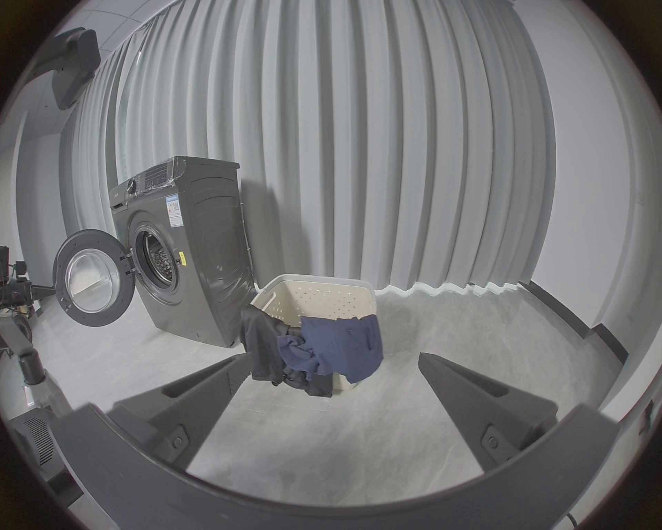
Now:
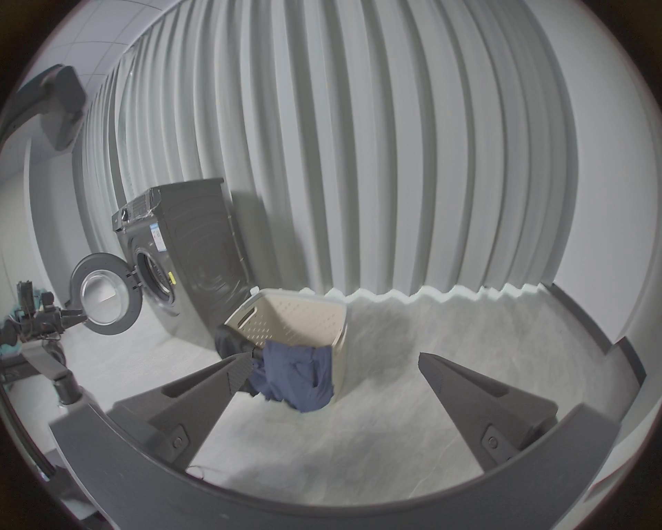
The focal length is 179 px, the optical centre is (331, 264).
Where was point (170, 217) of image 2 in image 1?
[191, 190]
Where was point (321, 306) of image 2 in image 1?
[344, 289]
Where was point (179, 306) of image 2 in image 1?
[183, 292]
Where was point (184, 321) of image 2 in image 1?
[182, 312]
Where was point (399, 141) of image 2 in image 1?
[406, 150]
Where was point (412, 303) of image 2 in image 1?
[409, 296]
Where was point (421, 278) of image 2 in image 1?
[416, 274]
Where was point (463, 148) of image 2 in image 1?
[459, 161]
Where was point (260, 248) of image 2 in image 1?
[264, 240]
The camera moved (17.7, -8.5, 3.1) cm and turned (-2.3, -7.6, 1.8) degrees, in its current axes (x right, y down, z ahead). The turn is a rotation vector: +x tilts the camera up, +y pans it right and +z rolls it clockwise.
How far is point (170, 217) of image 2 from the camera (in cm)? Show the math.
Match in image 1: (191, 190)
Lens distortion: too large to triangulate
Estimated depth: about 52.9 cm
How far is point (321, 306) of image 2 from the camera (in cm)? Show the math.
Match in image 1: (344, 289)
Lens distortion: small
With the camera's turn undone = (344, 289) rotated by (2.3, 7.6, -1.8) degrees = (369, 281)
Shift in x = 369 - 321 = 48 px
Pixels from centre = 369 - 331 = 38 px
Depth = (focal length * move right - pixels from centre * move ahead) / shift = (179 * 17.7 - 38 * 3.1) / 48 = (3168.3 - 117.8) / 48 = 3050.5 / 48 = 63.6 cm
